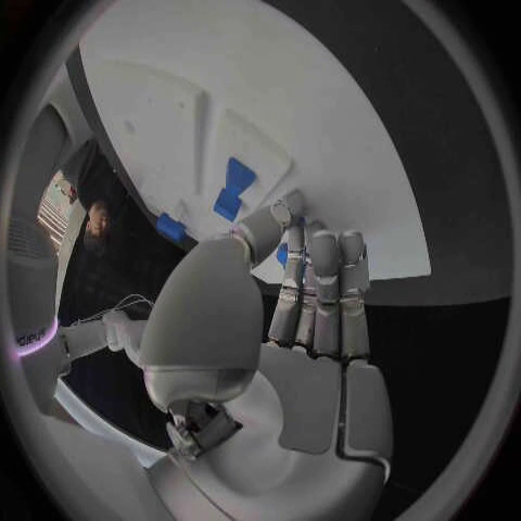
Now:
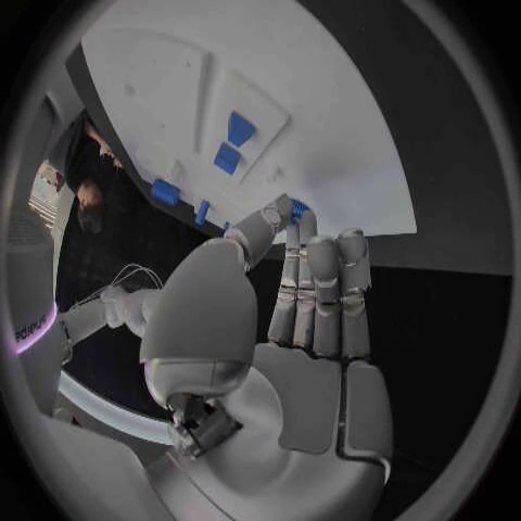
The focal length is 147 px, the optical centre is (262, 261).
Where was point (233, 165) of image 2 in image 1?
[234, 212]
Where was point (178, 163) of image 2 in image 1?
[181, 202]
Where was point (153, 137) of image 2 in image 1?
[156, 175]
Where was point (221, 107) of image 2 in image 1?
[219, 152]
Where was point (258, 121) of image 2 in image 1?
[259, 167]
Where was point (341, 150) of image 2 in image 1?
[350, 195]
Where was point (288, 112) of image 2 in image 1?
[290, 156]
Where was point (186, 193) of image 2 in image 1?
[191, 230]
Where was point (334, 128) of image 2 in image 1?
[343, 172]
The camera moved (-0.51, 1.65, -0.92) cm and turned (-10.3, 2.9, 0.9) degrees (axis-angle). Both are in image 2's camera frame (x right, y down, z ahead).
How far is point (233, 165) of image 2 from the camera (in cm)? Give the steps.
Match in image 1: (234, 212)
Lens distortion: too large to triangulate
Depth: about 12.5 cm
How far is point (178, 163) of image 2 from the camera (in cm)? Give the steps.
Match in image 1: (181, 202)
Lens distortion: too large to triangulate
Depth: about 18.7 cm
